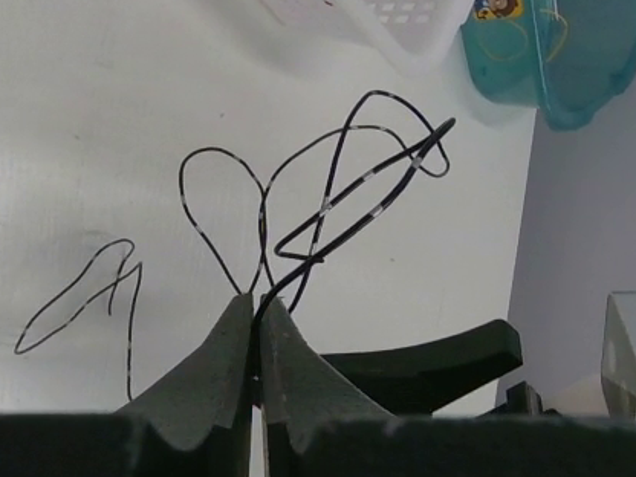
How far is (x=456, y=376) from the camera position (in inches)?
9.41

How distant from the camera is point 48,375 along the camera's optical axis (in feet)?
1.024

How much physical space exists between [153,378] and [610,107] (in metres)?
0.604

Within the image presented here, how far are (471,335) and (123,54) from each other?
237 millimetres

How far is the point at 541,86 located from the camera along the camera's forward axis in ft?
1.706

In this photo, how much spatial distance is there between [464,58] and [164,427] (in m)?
0.560

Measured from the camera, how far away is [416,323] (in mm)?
555

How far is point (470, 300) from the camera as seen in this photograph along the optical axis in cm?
61.9

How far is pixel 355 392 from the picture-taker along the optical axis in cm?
8.8

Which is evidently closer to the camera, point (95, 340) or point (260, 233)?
point (95, 340)

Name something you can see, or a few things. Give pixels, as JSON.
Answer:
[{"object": "thin black cable", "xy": [340, 178]}]

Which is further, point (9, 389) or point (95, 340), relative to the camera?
point (95, 340)

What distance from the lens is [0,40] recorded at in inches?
11.08

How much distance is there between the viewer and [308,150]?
1.439 ft

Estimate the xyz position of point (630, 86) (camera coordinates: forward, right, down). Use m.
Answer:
(0.700, 0.347, -0.170)

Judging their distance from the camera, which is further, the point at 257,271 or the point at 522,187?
the point at 522,187

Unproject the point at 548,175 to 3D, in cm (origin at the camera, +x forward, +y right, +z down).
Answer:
(74.9, 27.5, -7.6)

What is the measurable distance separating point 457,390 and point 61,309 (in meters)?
0.209
